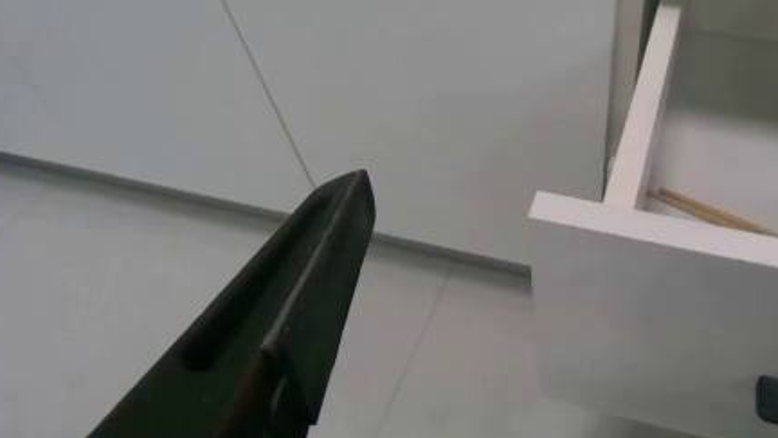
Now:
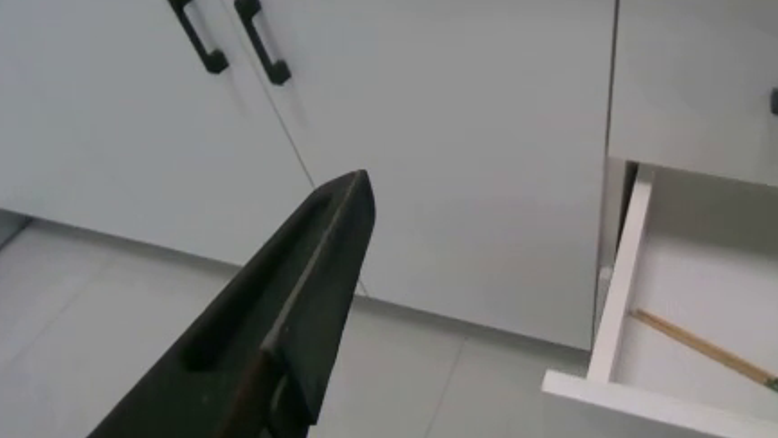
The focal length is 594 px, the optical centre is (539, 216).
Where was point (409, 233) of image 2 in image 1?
[371, 115]
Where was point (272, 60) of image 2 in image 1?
out of view
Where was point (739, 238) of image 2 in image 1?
out of view
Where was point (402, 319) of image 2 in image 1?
[376, 255]
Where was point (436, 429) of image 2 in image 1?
[411, 378]
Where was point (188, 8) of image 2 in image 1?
out of view
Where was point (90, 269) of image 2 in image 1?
[21, 204]
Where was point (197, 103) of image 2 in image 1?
out of view
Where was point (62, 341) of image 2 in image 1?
out of view
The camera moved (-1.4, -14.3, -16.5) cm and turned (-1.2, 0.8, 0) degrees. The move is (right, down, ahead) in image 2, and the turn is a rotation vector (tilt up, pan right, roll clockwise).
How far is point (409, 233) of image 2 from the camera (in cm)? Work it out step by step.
In image 1: (371, 115)
Lens distortion: small
Without the rotation = (371, 115) rotated by (1.2, -0.8, 0) degrees = (361, 102)
Disparity in y = 102 − 233 = -131 px
Pixels from centre = 102 − 216 = -114 px
Depth = (focal length × move down − pixels from centre × move ahead) ÷ disparity = (594 × (-14.3) − (-114) × (-16.5)) ÷ (-131) = (-8494.2 − 1881) ÷ (-131) = -10375.2 ÷ (-131) = 79.2 cm
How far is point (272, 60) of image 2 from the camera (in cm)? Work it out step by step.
In image 1: out of view, so can't triangulate
Estimated depth ≈ 61.0 cm
